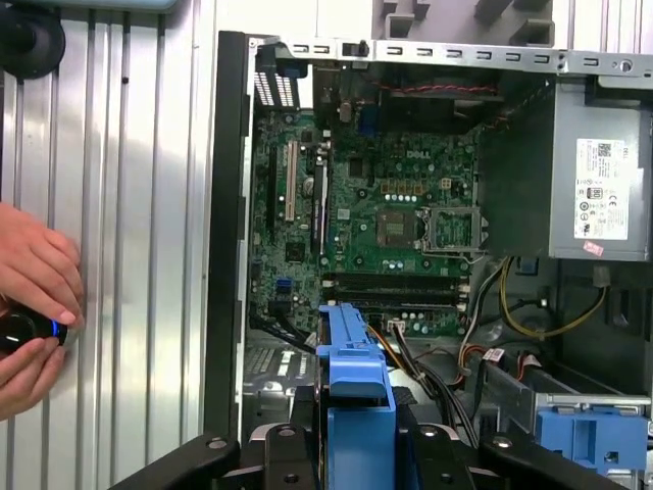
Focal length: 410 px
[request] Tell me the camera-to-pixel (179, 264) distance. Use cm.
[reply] Roughly 46.6 cm.
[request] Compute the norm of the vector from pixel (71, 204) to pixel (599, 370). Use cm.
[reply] Roughly 58.2 cm.
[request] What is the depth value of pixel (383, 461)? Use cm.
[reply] Roughly 12.4 cm.
